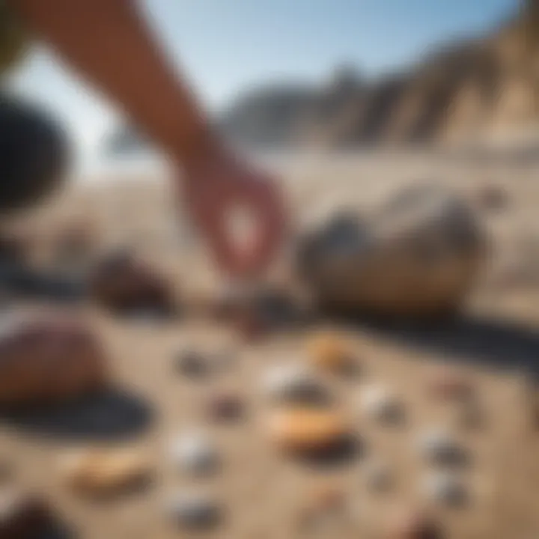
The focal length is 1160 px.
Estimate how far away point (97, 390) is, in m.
0.929
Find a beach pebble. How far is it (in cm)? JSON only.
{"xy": [105, 471], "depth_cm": 79.4}
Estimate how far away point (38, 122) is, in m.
0.795
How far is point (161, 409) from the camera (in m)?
0.905
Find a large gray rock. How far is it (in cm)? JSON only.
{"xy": [397, 257], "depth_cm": 114.0}
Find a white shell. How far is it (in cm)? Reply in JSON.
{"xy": [292, 384], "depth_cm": 92.7}
